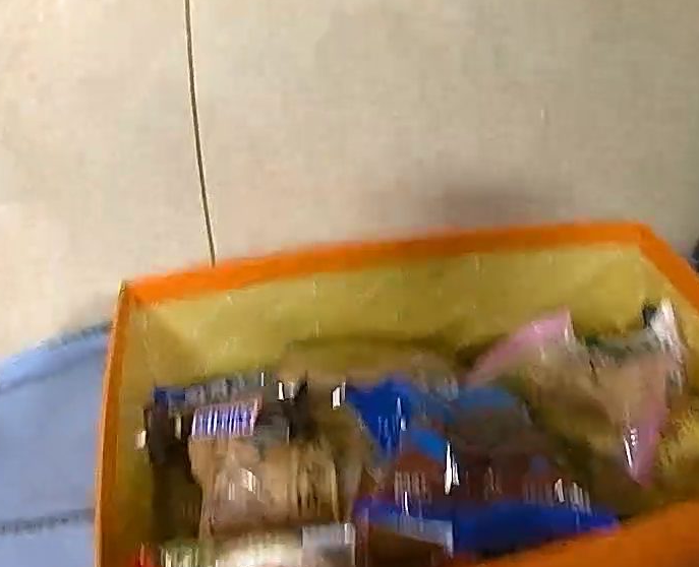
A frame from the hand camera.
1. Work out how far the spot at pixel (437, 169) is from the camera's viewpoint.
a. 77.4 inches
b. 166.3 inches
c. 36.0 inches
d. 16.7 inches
d.
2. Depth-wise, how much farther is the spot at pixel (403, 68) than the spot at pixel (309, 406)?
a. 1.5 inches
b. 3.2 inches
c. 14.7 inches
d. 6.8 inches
b.
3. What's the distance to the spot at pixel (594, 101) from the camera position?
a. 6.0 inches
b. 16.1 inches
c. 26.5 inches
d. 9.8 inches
b.
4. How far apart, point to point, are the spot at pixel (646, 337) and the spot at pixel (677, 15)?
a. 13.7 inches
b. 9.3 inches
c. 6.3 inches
b.
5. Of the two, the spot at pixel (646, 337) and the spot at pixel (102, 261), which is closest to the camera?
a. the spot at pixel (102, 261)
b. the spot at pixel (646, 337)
b.
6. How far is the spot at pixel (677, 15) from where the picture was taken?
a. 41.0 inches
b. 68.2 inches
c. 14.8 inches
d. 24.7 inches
c.
